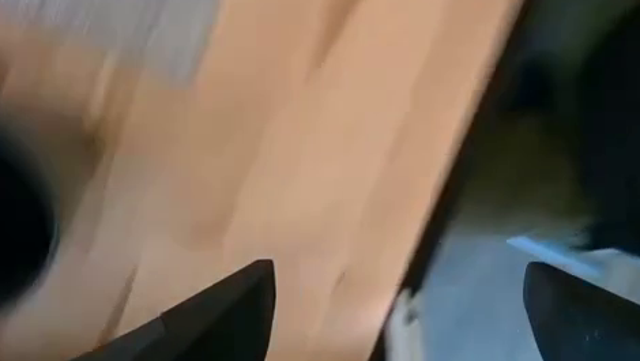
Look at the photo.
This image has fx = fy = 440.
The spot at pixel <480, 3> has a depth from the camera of 32 cm.
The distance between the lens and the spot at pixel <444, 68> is 33 cm.
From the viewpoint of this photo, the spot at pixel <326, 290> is 35 cm away.
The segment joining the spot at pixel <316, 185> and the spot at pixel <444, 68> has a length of 13 cm.
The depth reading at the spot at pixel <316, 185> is 33 cm.
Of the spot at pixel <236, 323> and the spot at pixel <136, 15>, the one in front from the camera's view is the spot at pixel <236, 323>.
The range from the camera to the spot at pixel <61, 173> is 28 cm.
